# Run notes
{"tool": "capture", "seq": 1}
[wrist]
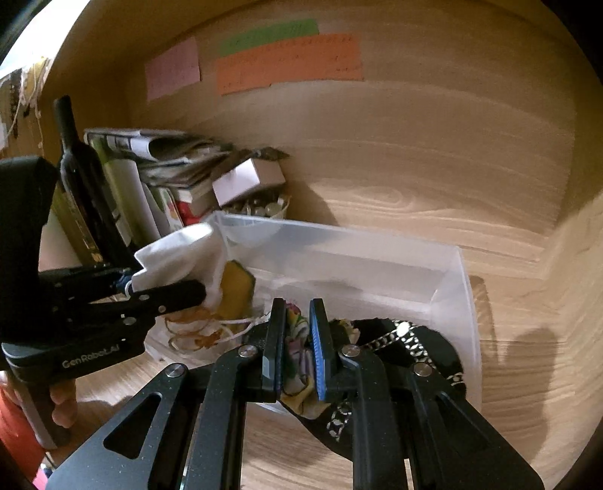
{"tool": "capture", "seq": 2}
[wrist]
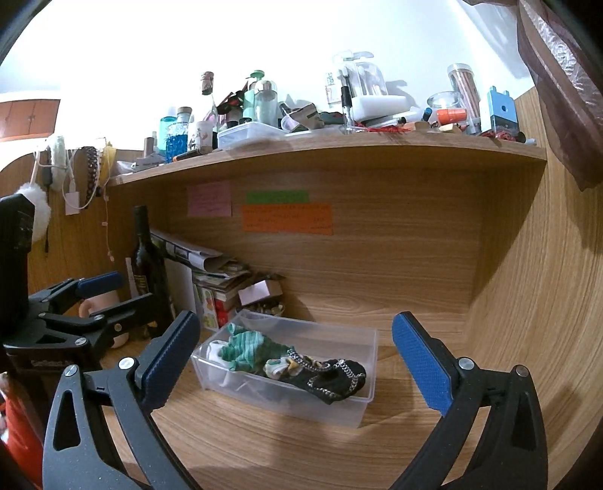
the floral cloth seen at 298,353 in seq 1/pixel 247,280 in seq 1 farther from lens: pixel 247,280 in seq 1
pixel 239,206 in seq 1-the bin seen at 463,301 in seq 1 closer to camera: bin seen at 463,301 in seq 1
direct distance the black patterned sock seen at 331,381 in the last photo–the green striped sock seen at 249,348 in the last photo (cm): 11.6
